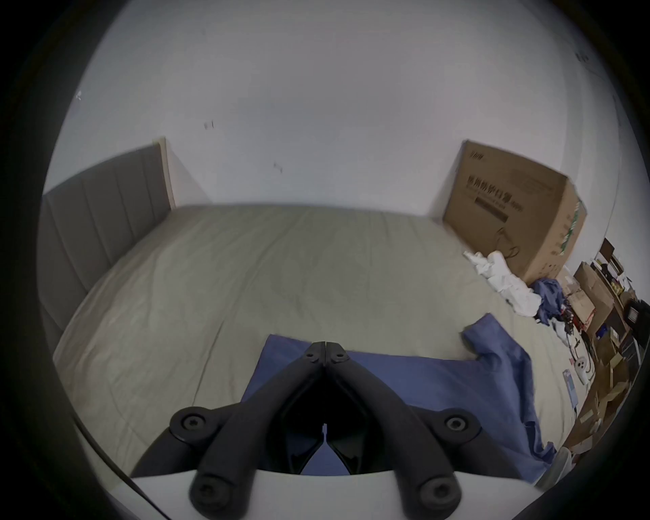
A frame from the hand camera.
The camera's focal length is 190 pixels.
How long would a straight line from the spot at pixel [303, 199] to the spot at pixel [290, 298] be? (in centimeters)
About 60.5 cm
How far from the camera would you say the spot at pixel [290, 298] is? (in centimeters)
About 40.3 cm
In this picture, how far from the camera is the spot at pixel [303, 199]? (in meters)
About 0.879 m
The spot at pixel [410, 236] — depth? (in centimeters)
About 71.4 cm
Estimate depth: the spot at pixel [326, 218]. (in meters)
About 0.750 m
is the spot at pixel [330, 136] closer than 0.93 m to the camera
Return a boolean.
True
